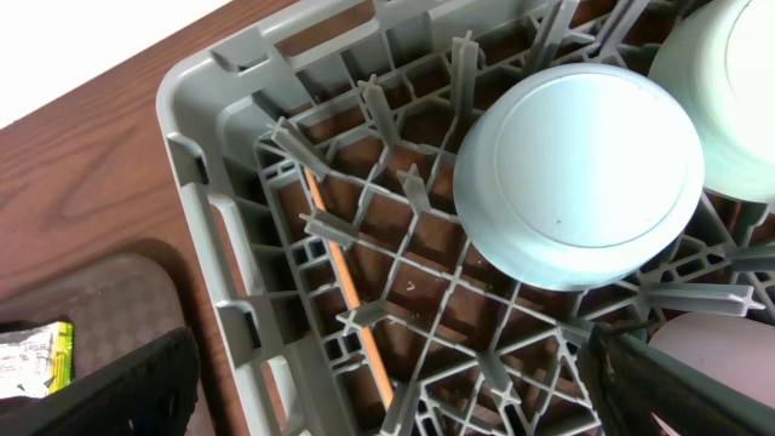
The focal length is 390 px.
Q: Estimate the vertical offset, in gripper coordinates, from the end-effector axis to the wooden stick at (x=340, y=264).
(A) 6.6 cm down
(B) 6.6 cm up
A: (A)
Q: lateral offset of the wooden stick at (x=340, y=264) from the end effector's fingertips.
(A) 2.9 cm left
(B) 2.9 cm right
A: (A)
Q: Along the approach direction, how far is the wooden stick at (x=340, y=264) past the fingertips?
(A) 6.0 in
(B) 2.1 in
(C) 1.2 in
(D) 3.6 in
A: (A)
